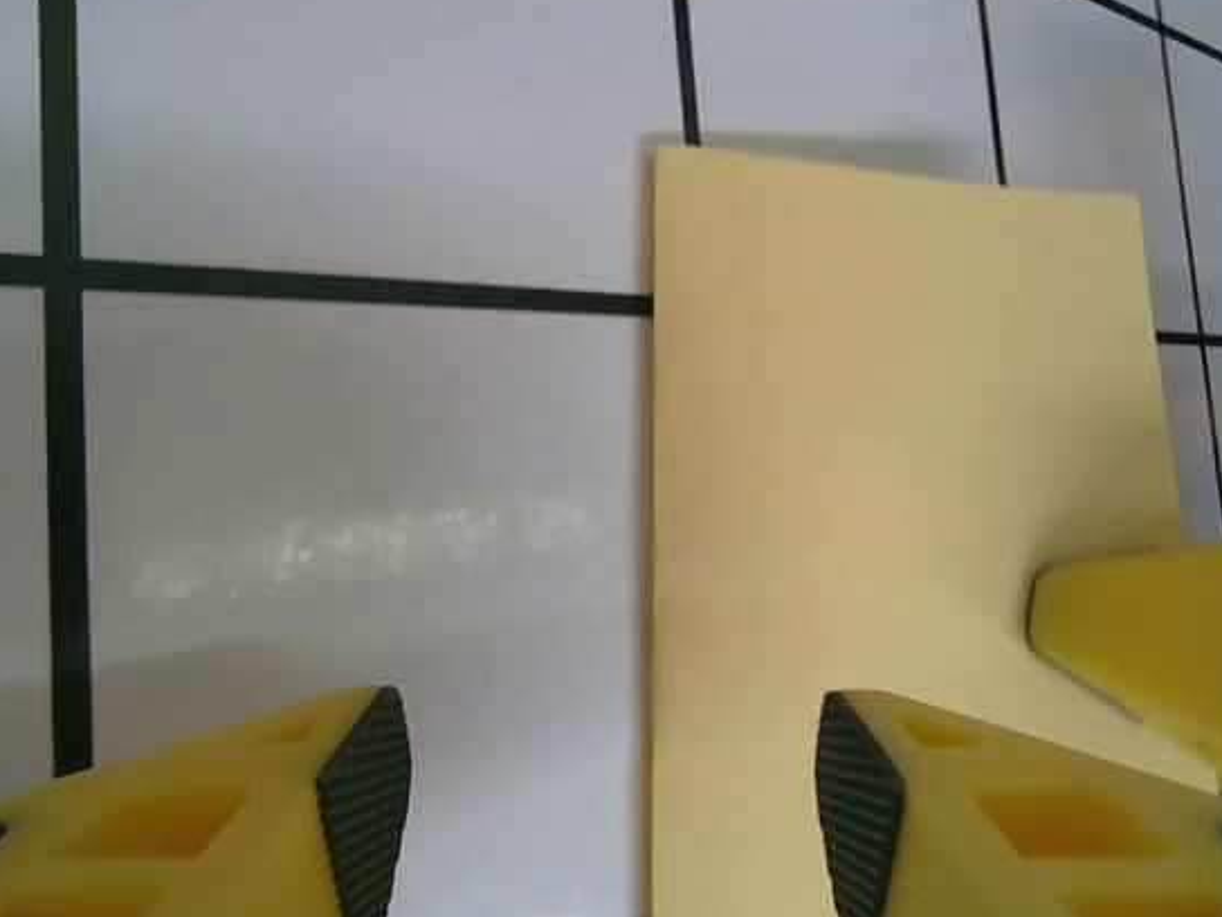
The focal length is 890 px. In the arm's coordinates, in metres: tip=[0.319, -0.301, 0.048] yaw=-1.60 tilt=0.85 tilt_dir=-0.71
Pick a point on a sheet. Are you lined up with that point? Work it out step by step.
Sheet: at (897, 493)
Going straight down, the gripper lands at: (450, 682)
Error right in the image ≈ 0.083 m
Error up in the image ≈ 0.029 m
Image right, in the arm's axes = (cos(yaw), sin(yaw)) = (cos(-1.60), sin(-1.60)) = (-0.029, -1.000)
Image up, in the arm's axes = (-sin(yaw), cos(yaw)) = (1.000, -0.029)
Move = error right * image right + error up * image up = 0.083 * (-0.029, -1.000) + 0.029 * (1.000, -0.029) = (0.027, -0.084) m
New position = tip + move = (0.319, -0.301) + (0.027, -0.084) = (0.346, -0.385) m
Distance to move = sqrt(0.027^2 + (-0.084)^2) = 0.088 m
Lined up (within 0.02 m)? 0.088 >= 0.02, so no
